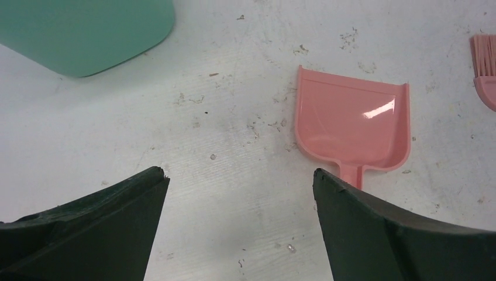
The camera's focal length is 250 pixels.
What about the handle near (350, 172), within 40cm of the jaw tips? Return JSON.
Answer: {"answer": true}
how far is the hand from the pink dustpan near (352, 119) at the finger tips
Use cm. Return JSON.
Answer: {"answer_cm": 23.4}
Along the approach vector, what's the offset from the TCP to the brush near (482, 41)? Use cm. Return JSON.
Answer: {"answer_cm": 25.4}
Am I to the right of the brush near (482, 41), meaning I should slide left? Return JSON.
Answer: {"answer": false}
